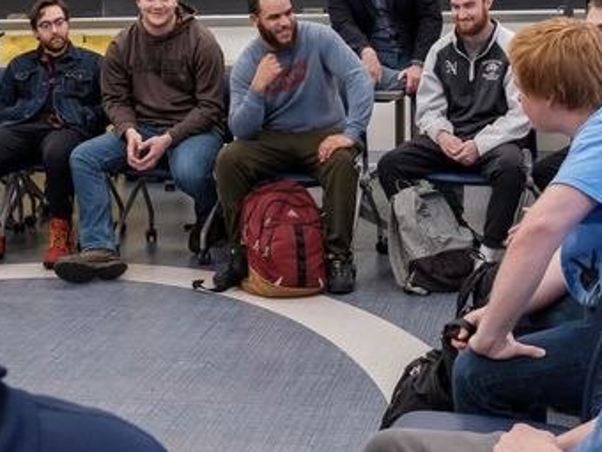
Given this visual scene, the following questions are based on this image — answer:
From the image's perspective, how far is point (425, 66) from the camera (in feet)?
19.5

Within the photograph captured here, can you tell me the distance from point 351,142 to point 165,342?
4.56 ft

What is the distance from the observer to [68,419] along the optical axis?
1.10 meters

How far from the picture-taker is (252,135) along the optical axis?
5.81 m

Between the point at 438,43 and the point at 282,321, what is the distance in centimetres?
163

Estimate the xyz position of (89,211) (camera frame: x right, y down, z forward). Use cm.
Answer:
(-97, -6, 597)

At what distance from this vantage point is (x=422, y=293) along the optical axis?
5485 millimetres

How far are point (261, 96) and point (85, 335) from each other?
1.40m

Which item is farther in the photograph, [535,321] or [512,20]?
[512,20]

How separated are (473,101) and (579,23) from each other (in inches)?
112

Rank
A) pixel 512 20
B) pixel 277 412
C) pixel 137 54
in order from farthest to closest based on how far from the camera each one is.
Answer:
pixel 512 20, pixel 137 54, pixel 277 412

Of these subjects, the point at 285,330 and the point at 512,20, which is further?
the point at 512,20

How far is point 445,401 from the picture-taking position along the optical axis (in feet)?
9.78

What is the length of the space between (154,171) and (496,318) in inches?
144

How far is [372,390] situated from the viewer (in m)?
4.30

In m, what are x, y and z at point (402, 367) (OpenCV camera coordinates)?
(0.34, 0.48, 4.50)

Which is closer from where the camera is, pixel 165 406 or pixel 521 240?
pixel 521 240

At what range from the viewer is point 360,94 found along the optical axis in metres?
5.81

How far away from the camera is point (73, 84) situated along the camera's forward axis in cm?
636

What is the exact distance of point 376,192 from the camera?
7565 millimetres

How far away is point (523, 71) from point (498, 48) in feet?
9.81

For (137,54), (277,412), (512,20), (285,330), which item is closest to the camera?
(277,412)

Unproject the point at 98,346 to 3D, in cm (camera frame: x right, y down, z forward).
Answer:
(-74, 44, 479)
